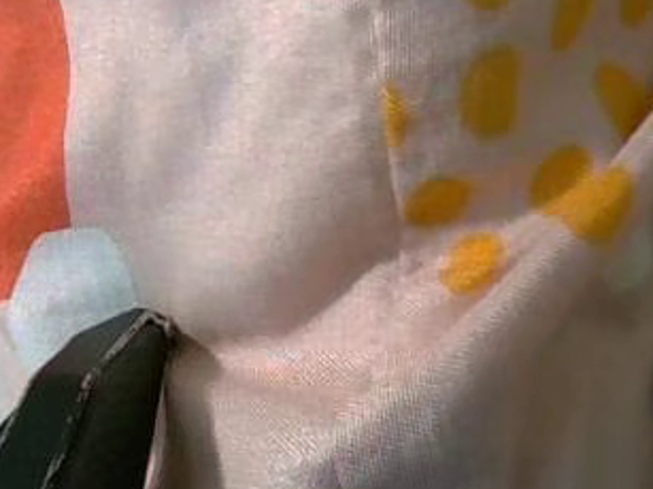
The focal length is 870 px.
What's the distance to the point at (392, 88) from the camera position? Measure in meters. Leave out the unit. 0.077
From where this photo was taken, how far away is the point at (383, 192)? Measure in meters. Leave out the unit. 0.081
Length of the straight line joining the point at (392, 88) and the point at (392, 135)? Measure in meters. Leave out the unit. 0.004
